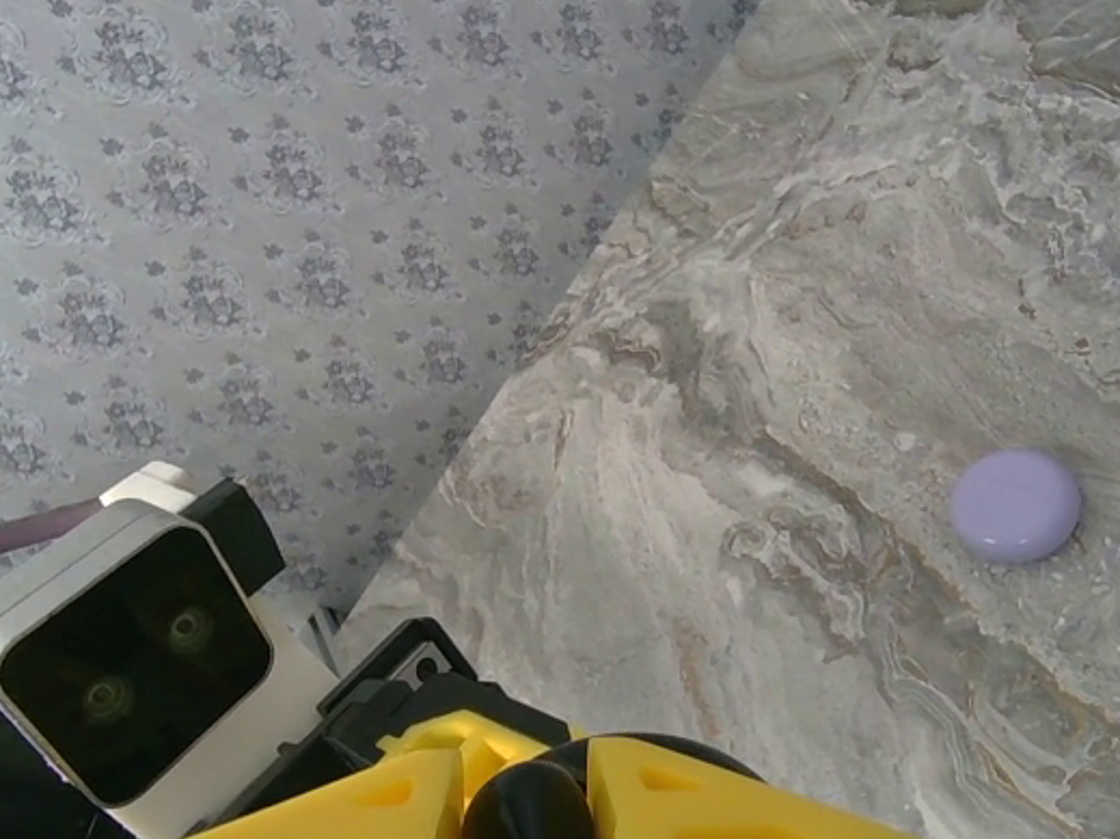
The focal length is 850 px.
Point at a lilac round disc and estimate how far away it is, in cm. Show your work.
Pixel: (1015, 505)
Endpoints: (1016, 449), (1016, 561)
Span in the image = 561 − 449 = 112 px
True span ≈ 4.8 cm
Distance from the camera = focal length × true span ÷ span in the image = 850 × 4.8 ÷ 112 = 36.4 cm
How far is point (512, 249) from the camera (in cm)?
74.1
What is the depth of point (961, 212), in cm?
45.2
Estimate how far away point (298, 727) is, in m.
0.194
